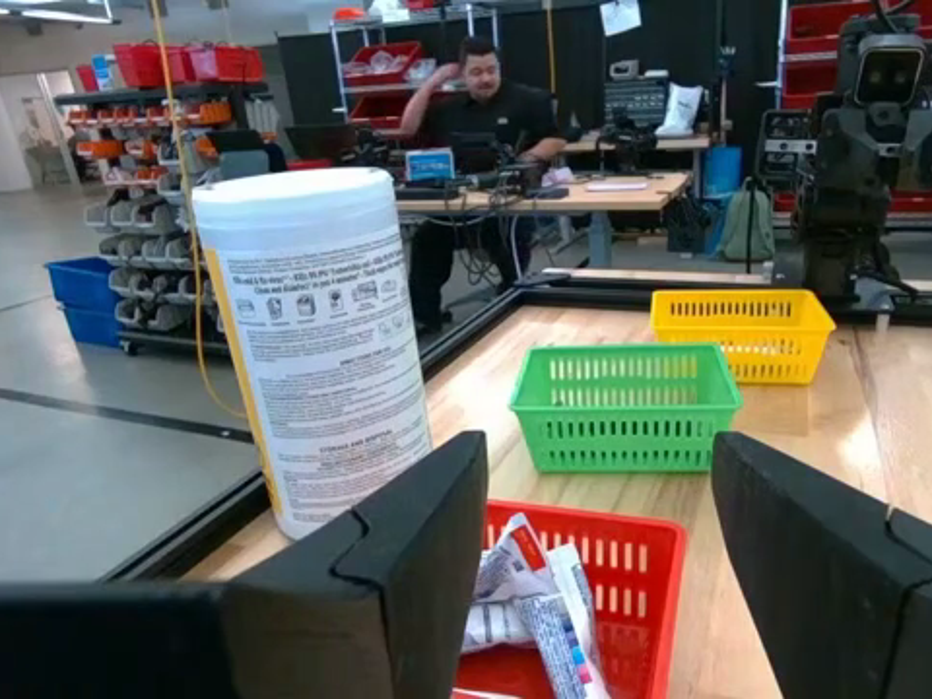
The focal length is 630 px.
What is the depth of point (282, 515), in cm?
37.8
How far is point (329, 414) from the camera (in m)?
0.345
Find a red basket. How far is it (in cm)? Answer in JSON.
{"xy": [630, 546], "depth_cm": 30.1}
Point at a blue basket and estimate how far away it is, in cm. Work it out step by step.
Position in the image: (78, 274)
Endpoints: (79, 258), (86, 310)
Apparent span = sqrt((86 - 79)**2 + (310 - 258)**2) = 52 px
Real span ~ 27.4 cm
Depth = focal length * real span / apparent span = 630 * 27.4 / 52 = 332.0 cm
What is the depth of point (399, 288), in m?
0.358
